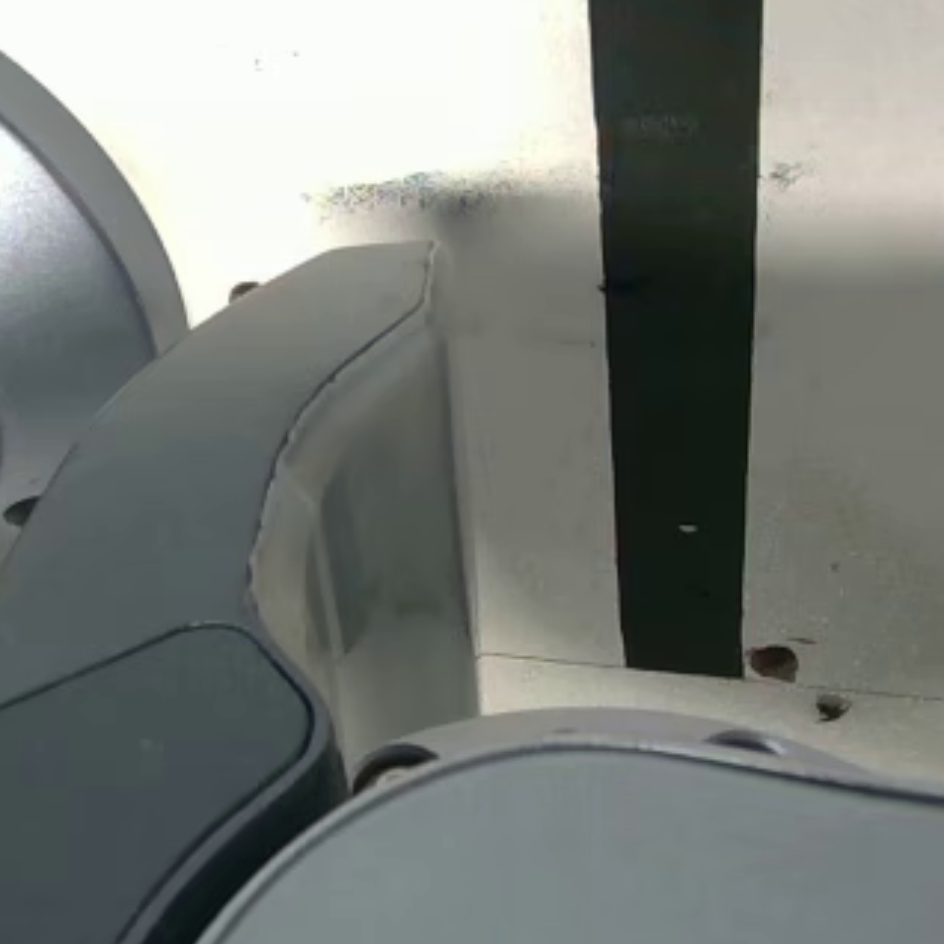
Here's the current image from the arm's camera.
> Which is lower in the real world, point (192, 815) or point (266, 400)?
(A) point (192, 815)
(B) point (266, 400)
B
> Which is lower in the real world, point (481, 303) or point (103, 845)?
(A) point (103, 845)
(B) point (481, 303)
B
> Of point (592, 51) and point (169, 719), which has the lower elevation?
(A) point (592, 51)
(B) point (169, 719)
A
